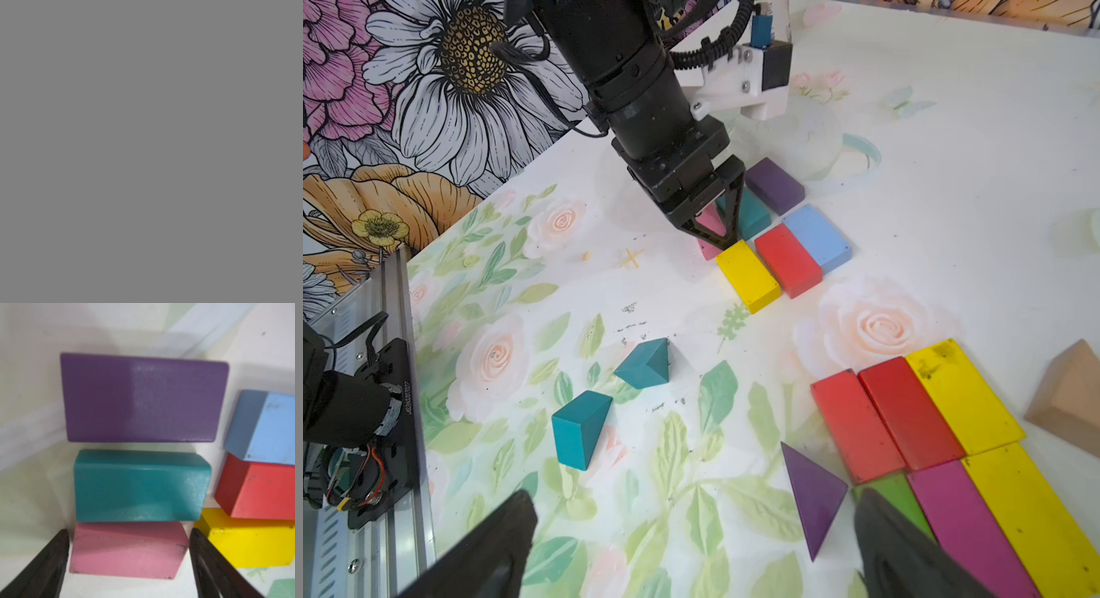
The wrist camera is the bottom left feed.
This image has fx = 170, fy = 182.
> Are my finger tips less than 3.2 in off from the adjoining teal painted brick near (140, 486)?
Yes.
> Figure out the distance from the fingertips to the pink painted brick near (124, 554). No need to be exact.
The fingertips are 1 cm from the pink painted brick near (124, 554).
